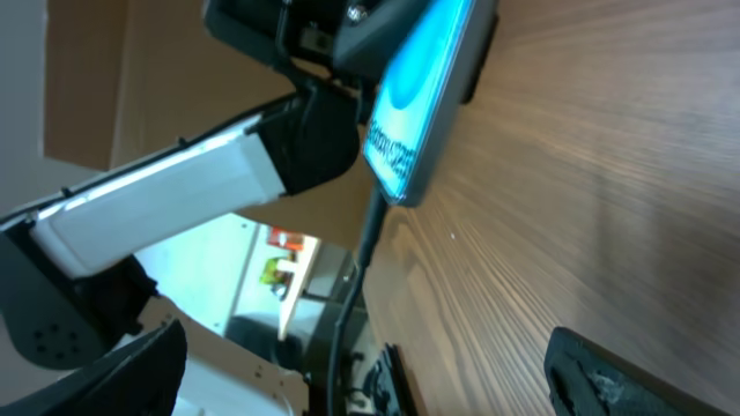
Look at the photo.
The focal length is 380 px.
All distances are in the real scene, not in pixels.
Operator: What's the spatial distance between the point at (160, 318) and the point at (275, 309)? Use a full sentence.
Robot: Between the point at (160, 318) and the point at (275, 309), the distance is 249 cm.
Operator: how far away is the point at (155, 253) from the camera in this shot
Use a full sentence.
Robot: The camera depth at the point at (155, 253) is 244 cm.
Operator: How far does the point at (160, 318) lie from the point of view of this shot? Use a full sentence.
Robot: The photo places the point at (160, 318) at a depth of 34 cm.
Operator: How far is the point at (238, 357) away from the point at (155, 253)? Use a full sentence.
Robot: From the point at (238, 357) to the point at (155, 253) it is 242 cm.
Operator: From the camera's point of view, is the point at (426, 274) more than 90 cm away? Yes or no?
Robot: No.
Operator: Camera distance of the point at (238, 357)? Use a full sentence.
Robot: Along the camera's viewing axis, the point at (238, 357) is 38 cm out.
